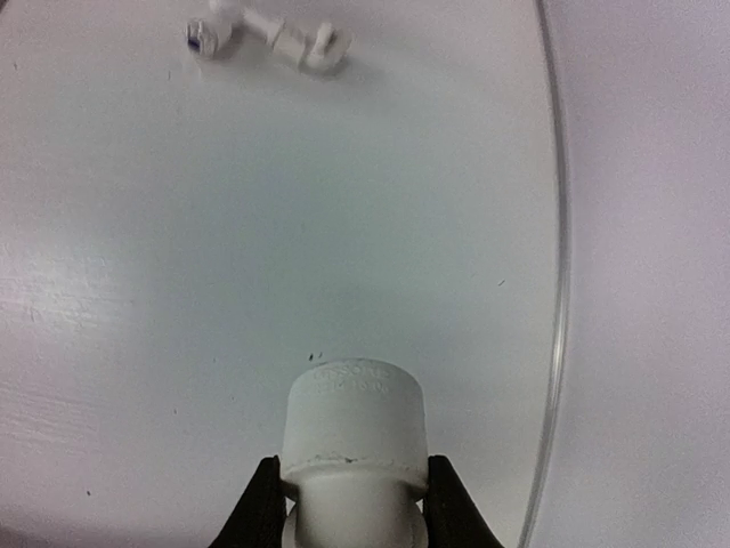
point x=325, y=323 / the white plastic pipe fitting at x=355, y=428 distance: 26.0 cm
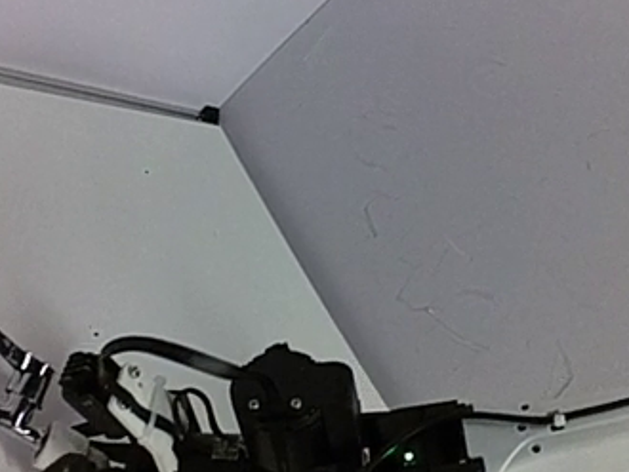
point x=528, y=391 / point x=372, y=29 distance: 53.0 cm
